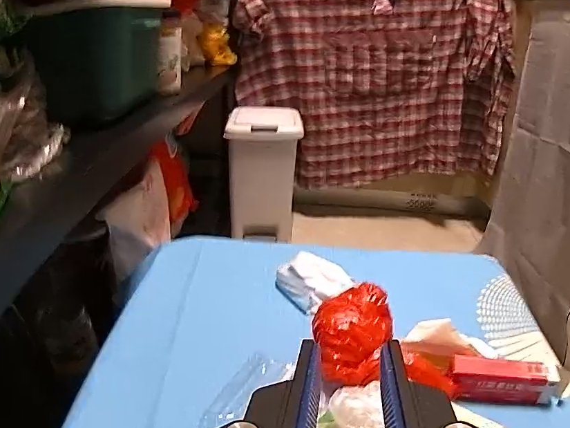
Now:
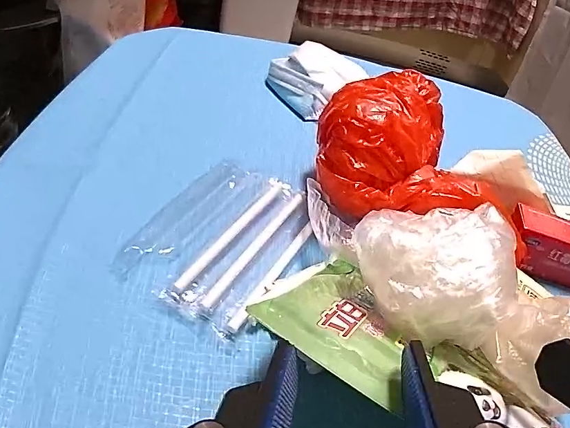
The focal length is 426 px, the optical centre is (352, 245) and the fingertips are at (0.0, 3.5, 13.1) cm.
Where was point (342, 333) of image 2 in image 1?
out of view
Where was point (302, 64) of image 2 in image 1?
[298, 272]
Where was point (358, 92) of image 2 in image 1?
[332, 307]
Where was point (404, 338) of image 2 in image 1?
out of view
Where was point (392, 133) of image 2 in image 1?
[354, 334]
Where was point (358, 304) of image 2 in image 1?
out of view
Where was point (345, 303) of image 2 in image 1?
out of view
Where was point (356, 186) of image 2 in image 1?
[336, 368]
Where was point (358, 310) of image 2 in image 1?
out of view
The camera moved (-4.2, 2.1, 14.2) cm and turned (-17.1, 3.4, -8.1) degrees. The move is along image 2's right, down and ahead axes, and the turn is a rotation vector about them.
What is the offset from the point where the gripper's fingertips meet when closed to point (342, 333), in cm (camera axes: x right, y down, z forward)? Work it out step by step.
Same point in image 1: out of view, so can't triangulate
Depth by eye ≈ 13.1 cm
Right of the camera = (x - centre x) * depth / focal length = (342 - 352) * 13.1 / 426 = -0.3 cm
Down from the camera = (y - centre y) * depth / focal length = (333 - 245) * 13.1 / 426 = 2.7 cm
From the fingertips = (right, down, depth) - fingertips = (-0.3, 2.7, 13.1) - (0.0, 3.5, 13.1) = (-0.3, -0.8, 0.0) cm
Between the fingers? yes
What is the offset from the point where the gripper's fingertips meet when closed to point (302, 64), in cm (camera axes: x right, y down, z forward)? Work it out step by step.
Same point in image 1: (298, 272)
Lens distortion: too large to triangulate
Depth by eye ≈ 30.6 cm
Right of the camera ≈ -3.8 cm
Down from the camera ≈ -13.9 cm
From the fingertips = (right, down, depth) - fingertips = (-3.8, -13.9, 30.6) - (0.0, 3.5, 13.1) = (-3.8, -17.4, 17.5) cm
Between the fingers? no
